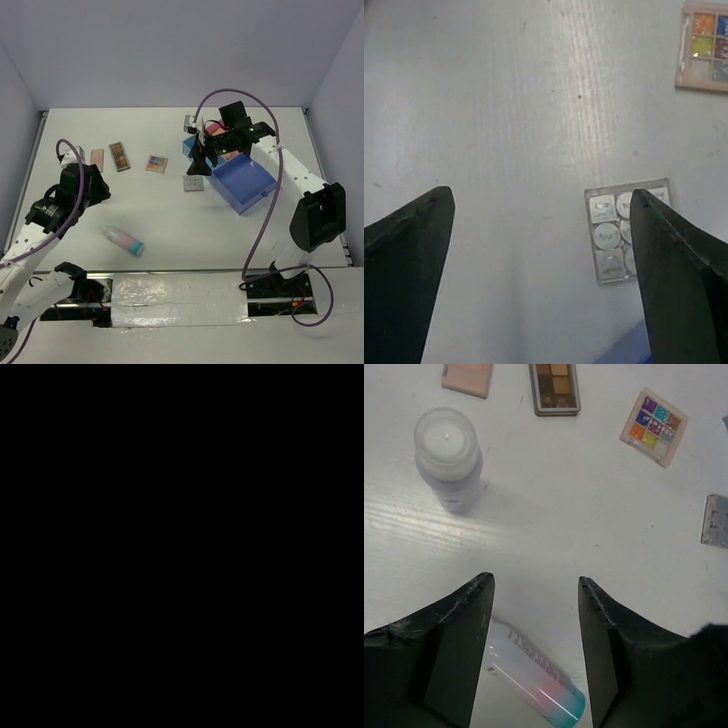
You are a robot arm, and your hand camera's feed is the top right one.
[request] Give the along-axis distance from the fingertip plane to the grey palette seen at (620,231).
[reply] About 3.4 inches.
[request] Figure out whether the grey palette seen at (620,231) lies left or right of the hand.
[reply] Right.
